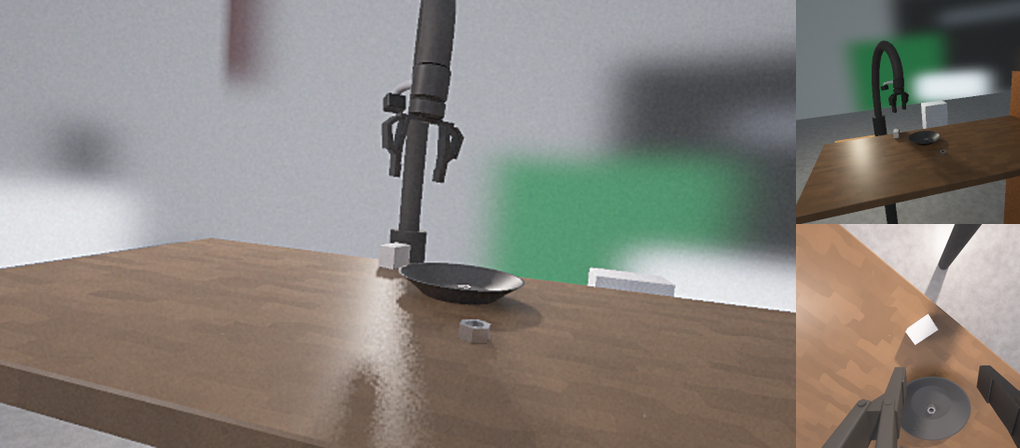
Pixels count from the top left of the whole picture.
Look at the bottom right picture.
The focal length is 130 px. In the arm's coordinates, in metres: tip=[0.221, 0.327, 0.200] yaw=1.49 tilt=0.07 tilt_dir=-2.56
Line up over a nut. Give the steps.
Nut: pixel (931, 410)
Spot straight below the gripper: (931, 336)
Offset right in the picture ≈ 0.000 m
Offset up in the picture ≈ -0.166 m
Picture right, in the arm's axes = (cos(yaw), sin(yaw)) = (cos(1.49), sin(1.49)) = (0.081, 0.997)
Picture up, in the arm's axes = (-sin(yaw), cos(yaw)) = (-0.997, 0.081)
Move = offset right × picture right + offset up × picture up = 0.000 × (0.081, 0.997) + (-0.166) × (-0.997, 0.081) = (0.166, -0.013) m
Target = tip + move = (0.221, 0.327) + (0.166, -0.013) = (0.387, 0.314) m
Distance to move = √(0.166² + (-0.013)²) = 0.167 m
Already lined up (within 0.02 m)? 0.167 ≥ 0.02, so no
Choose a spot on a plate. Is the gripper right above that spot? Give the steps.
Plate: pixel (944, 403)
Spot straight below the gripper: (931, 336)
Offset right in the picture ≈ 0.030 m
Offset up in the picture ≈ -0.151 m
Picture right, in the arm's axes = (cos(yaw), sin(yaw)) = (cos(1.49), sin(1.49)) = (0.081, 0.997)
Picture up, in the arm's axes = (-sin(yaw), cos(yaw)) = (-0.997, 0.081)
Move = offset right × picture right + offset up × picture up = 0.030 × (0.081, 0.997) + (-0.151) × (-0.997, 0.081) = (0.153, 0.018) m
Target = tip + move = (0.221, 0.327) + (0.153, 0.018) = (0.374, 0.345) m
Distance to move = √(0.153² + 0.018²) = 0.154 m
Lined up (within 0.02 m)? 0.154 ≥ 0.02, so no
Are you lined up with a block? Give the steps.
Block: pixel (921, 329)
Spot straight below the gripper: (931, 336)
Offset right in the picture ≈ -0.019 m
Offset up in the picture ≈ 0.022 m
Picture right, in the arm's axes = (cos(yaw), sin(yaw)) = (cos(1.49), sin(1.49)) = (0.081, 0.997)
Picture up, in the arm's axes = (-sin(yaw), cos(yaw)) = (-0.997, 0.081)
Move = offset right × picture right + offset up × picture up = -0.019 × (0.081, 0.997) + 0.022 × (-0.997, 0.081) = (-0.023, -0.017) m
Target = tip + move = (0.221, 0.327) + (-0.023, -0.017) = (0.198, 0.310) m
Distance to move = √((-0.023)² + (-0.017)²) = 0.029 m
Lined up (within 0.02 m)? 0.029 ≥ 0.02, so no
